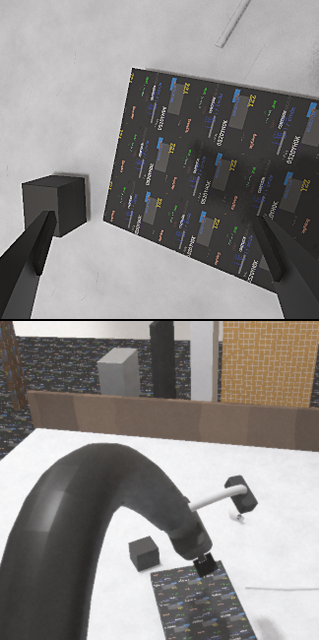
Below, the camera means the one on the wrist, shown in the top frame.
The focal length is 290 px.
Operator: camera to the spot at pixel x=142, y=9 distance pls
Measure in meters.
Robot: Around 0.271 m
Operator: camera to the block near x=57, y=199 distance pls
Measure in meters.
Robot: Around 0.277 m
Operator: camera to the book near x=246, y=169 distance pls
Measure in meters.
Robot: Around 0.239 m
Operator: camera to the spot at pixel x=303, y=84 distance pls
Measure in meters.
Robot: Around 0.239 m
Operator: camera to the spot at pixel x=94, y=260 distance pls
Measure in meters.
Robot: Around 0.332 m
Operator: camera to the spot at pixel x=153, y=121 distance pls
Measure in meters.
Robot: Around 0.259 m
